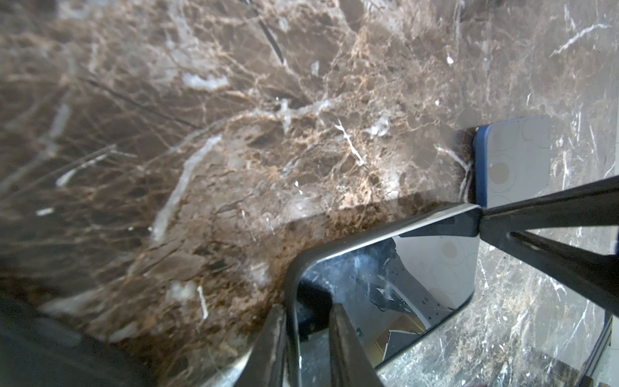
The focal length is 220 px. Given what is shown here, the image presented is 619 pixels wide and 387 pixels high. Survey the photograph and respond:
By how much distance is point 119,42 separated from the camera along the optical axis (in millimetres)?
68

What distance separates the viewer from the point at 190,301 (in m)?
0.08

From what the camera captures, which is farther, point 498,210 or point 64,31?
point 498,210

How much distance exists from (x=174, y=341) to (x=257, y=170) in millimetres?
67

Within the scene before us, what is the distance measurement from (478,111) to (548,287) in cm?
26.2

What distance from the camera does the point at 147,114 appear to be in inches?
2.83

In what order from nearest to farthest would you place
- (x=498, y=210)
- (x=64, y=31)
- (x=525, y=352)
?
1. (x=64, y=31)
2. (x=498, y=210)
3. (x=525, y=352)

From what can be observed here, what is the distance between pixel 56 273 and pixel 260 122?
0.257 feet

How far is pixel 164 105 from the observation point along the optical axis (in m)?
0.07

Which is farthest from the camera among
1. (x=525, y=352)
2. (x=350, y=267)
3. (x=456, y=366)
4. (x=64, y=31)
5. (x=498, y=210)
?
(x=525, y=352)

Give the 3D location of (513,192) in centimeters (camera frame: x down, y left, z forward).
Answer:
(-0.1, -17.8, 18.7)

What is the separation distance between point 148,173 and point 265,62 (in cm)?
5.9

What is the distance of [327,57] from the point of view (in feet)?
0.34

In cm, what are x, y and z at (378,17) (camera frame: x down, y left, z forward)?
(-8.9, -3.9, 11.6)

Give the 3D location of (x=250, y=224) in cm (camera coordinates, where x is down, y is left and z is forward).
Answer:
(1.2, 2.3, 9.0)

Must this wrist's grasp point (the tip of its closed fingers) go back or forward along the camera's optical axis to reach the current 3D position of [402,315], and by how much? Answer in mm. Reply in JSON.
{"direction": "forward", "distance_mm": 28}

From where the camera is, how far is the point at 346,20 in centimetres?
10.7

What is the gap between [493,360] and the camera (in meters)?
0.21

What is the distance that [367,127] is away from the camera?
11.7cm

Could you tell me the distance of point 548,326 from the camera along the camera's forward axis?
282 mm

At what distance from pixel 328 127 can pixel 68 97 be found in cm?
9.0

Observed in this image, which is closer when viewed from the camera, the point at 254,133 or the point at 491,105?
the point at 254,133

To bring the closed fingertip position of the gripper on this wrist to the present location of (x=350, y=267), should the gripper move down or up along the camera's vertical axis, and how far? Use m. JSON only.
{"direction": "up", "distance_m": 0.018}

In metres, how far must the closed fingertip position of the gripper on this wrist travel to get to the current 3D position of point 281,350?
0.02

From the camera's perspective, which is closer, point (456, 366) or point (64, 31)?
point (64, 31)

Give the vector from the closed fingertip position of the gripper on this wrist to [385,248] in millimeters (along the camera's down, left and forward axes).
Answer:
(-24, -41, 17)

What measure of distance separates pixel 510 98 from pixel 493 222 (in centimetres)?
12.8
